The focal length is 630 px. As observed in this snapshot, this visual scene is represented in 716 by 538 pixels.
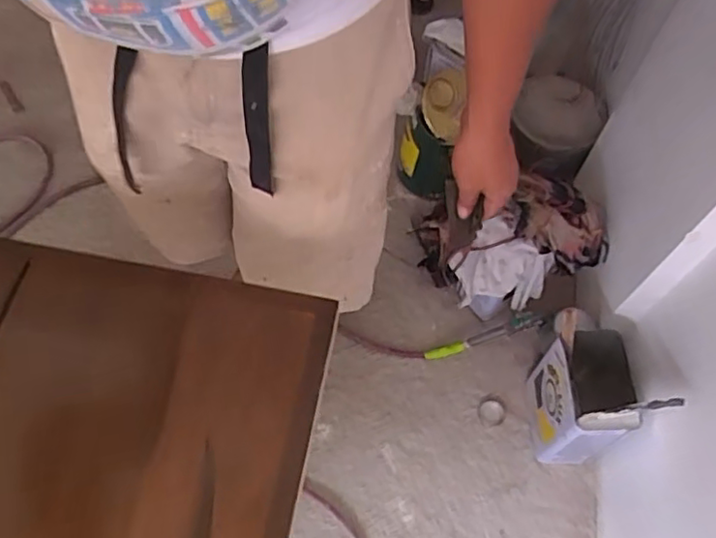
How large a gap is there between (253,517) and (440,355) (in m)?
0.794

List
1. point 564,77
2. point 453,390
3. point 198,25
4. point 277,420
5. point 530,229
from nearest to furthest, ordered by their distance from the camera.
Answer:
1. point 198,25
2. point 277,420
3. point 530,229
4. point 453,390
5. point 564,77

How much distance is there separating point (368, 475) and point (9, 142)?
1.118 metres

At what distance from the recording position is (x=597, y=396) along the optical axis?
1.108 m

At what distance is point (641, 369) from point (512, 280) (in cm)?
26.5

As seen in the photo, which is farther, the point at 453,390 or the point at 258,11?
the point at 453,390

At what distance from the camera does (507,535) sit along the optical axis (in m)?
1.140

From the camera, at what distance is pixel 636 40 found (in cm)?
118.1

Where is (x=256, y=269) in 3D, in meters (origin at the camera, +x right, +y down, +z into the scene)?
(-0.127, 0.001, 0.797)

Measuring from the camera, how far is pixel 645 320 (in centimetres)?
102.2

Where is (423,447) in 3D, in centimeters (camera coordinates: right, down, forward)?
(12.5, 34.1, 121.3)

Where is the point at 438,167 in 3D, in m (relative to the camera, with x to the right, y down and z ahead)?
(0.174, -0.218, 1.368)

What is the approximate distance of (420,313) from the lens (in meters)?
1.356

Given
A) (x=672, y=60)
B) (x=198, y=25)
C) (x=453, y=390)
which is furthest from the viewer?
(x=453, y=390)

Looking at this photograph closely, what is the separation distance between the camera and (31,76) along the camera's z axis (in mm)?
1505

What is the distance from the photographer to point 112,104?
0.602m

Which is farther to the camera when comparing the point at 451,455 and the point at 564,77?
the point at 564,77

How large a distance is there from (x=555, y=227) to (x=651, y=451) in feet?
1.284

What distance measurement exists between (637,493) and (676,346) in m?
0.261

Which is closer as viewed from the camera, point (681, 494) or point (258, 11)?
point (258, 11)

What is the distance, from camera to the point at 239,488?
53.8 centimetres

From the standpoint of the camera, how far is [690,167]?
2.926 feet

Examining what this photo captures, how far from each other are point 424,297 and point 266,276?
62.9 cm
